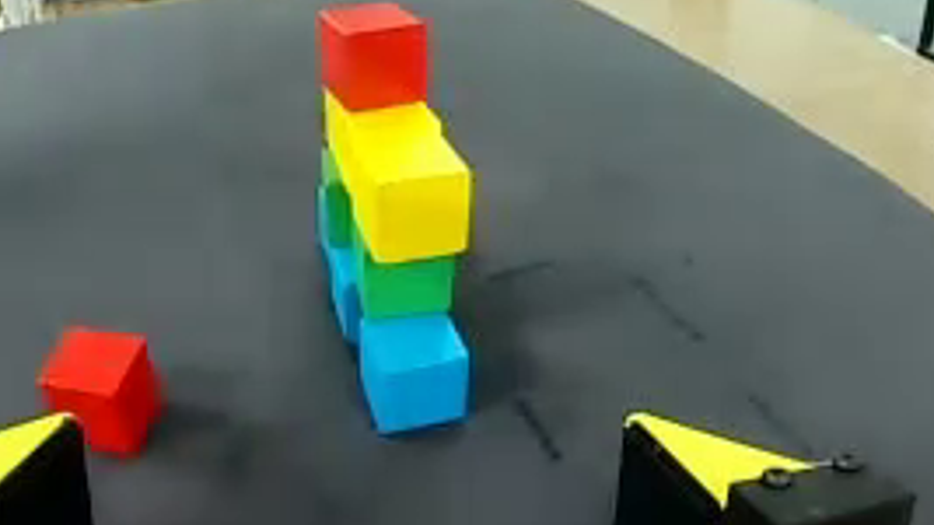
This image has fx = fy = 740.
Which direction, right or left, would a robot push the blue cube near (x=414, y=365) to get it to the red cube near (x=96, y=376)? Left.
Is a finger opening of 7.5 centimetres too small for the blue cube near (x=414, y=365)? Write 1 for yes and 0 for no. 0
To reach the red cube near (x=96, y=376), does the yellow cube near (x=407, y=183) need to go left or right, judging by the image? Left.
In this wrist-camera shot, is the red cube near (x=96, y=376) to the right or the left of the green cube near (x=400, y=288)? Left.
